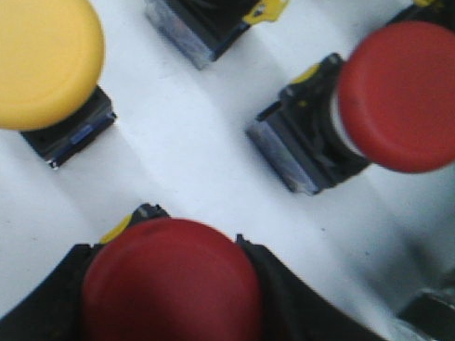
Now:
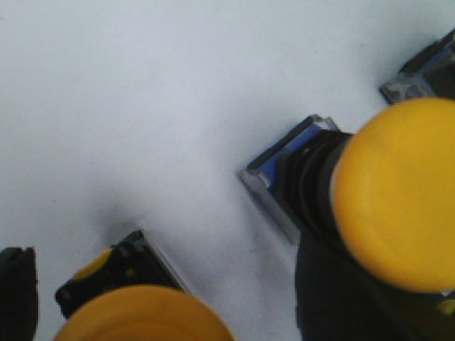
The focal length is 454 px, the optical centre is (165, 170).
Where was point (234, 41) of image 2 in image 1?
out of view
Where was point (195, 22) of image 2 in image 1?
out of view
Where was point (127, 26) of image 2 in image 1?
out of view
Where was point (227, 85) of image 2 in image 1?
out of view
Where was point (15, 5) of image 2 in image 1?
out of view
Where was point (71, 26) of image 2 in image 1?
out of view
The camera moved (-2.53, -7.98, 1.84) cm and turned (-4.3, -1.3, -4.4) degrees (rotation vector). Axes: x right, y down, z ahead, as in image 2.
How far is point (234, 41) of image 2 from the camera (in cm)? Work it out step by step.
Match in image 1: out of view, so can't triangulate
Depth by eye ≈ 16.1 cm
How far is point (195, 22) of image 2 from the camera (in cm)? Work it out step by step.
Match in image 1: out of view, so can't triangulate
Depth by eye ≈ 16.0 cm
